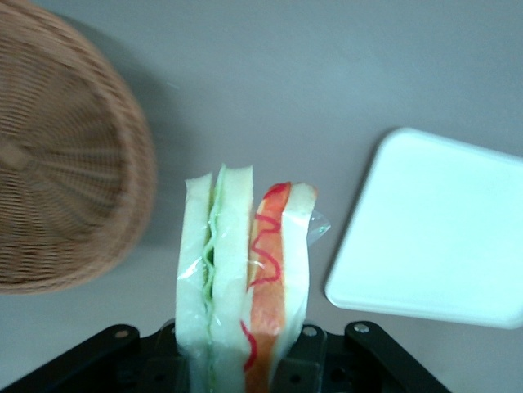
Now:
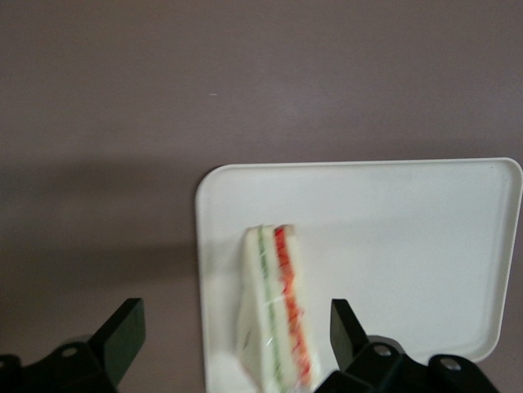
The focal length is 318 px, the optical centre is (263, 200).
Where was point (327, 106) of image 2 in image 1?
[492, 103]
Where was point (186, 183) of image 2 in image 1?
[371, 132]
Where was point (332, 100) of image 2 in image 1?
[498, 99]
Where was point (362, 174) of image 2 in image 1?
[491, 164]
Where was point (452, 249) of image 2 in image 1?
out of view
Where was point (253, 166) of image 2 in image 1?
[421, 134]
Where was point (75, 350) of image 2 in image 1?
on the gripper
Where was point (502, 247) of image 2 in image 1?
out of view
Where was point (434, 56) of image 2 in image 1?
out of view
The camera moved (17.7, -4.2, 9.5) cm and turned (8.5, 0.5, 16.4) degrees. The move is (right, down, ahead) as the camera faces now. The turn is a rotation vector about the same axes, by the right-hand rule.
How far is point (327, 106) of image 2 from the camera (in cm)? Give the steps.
Same point in image 1: (492, 103)
Lens distortion: small
Corrected for the turn = (492, 103) rotated by (-8.5, -0.5, -16.4) degrees = (449, 96)
Shift in x = 449 − 327 = 122 px
Pixels from centre = 449 − 263 = 186 px
Depth = (focal length × move right − pixels from centre × move ahead) ÷ shift = (318 × 17.7 − 186 × 9.5) ÷ 122 = (5628.6 − 1767) ÷ 122 = 3861.6 ÷ 122 = 31.7 cm
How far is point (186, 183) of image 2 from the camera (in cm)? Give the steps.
Same point in image 1: (371, 132)
Lens distortion: small
Corrected for the turn = (371, 132) rotated by (-8.5, -0.5, -16.4) degrees = (349, 153)
Shift in x = 349 − 186 = 163 px
Pixels from centre = 349 − 263 = 86 px
Depth = (focal length × move right − pixels from centre × move ahead) ÷ shift = (318 × 17.7 − 86 × 9.5) ÷ 163 = (5628.6 − 817) ÷ 163 = 4811.6 ÷ 163 = 29.5 cm
